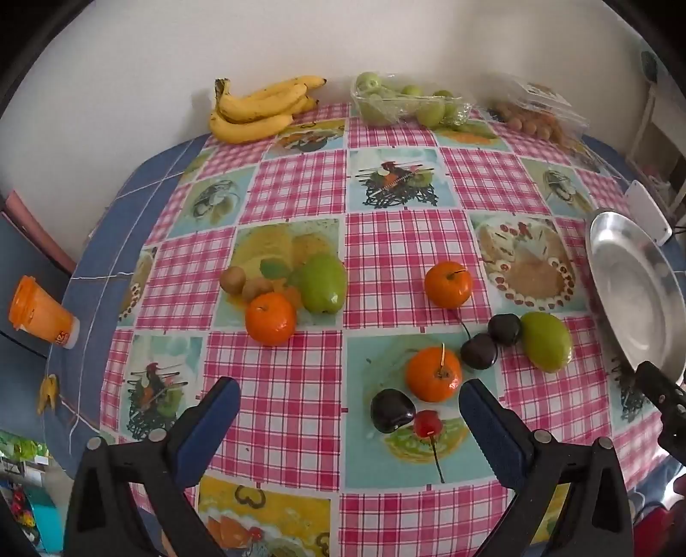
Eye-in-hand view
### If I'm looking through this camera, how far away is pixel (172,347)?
21.3 centimeters.

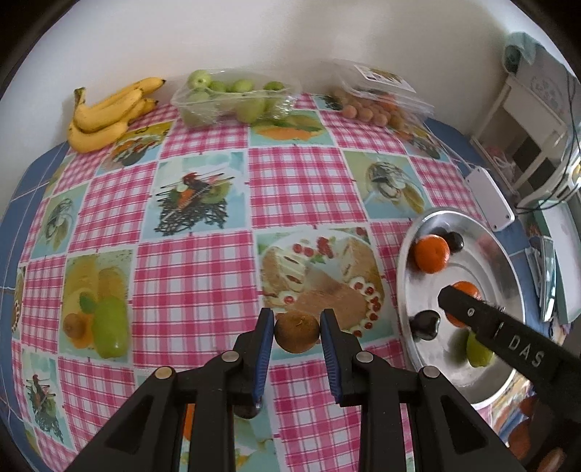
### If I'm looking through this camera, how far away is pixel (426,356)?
17.2 centimeters.

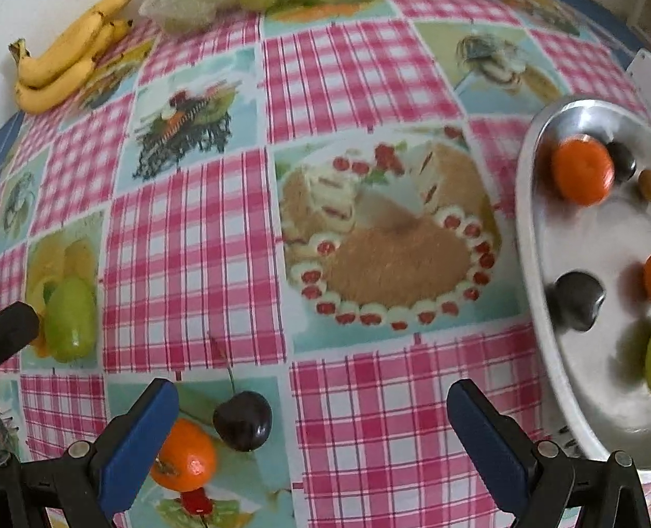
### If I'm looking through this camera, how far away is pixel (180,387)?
14.4 centimeters.

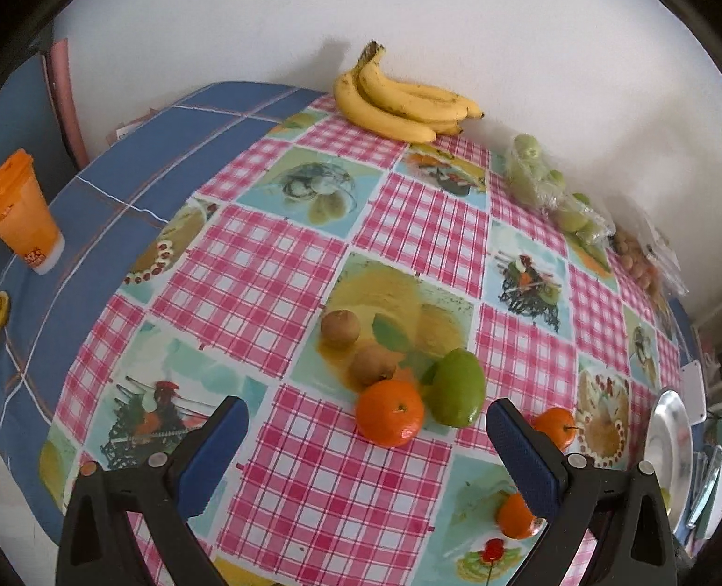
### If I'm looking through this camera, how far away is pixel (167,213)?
22.7 centimeters.

